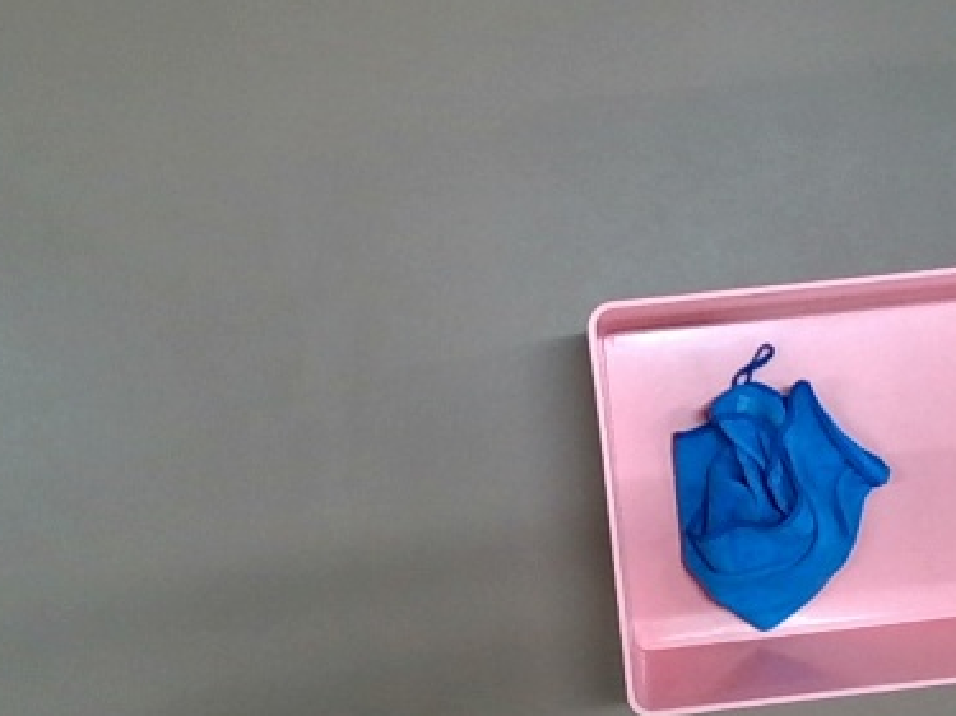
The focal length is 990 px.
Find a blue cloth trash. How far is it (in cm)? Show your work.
Pixel: (773, 482)
Opposite edges: (691, 570), (833, 424)
Span in pixels = √((833 - 691)² + (570 - 424)²) = 204 px
Real span ≈ 13.2 cm
Depth = focal length × real span / span in pixels = 990 × 13.2 / 204 = 64.1 cm
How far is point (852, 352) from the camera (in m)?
0.649
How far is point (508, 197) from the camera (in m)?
0.640
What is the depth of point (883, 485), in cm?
65.5
